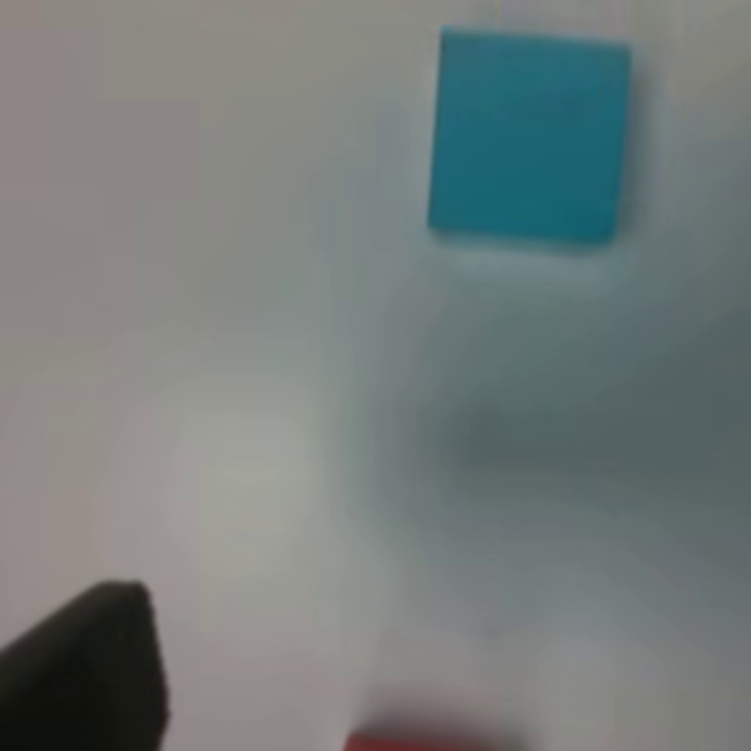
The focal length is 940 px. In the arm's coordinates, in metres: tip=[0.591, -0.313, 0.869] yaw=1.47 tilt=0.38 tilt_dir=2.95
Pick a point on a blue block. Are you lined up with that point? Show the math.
Blue block: pixel (543, 108)
Going straight down, the gripper lands at: (499, 498)
Error right in the picture ≈ 0.009 m
Error up in the picture ≈ 0.089 m
Picture right, in the arm's axes = (cos(yaw), sin(yaw)) = (cos(1.47), sin(1.47)) = (0.101, 0.995)
Picture up, in the arm's axes = (-sin(yaw), cos(yaw)) = (-0.995, 0.101)
Move = error right × picture right + error up × picture up = 0.009 × (0.101, 0.995) + 0.089 × (-0.995, 0.101) = (-0.088, 0.018) m
Goal = tip + move = (0.591, -0.313) + (-0.088, 0.018) = (0.503, -0.295) m
Distance to move = √((-0.088)² + 0.018²) = 0.090 m
Lined up (within 0.02 m)? 0.090 ≥ 0.02, so no
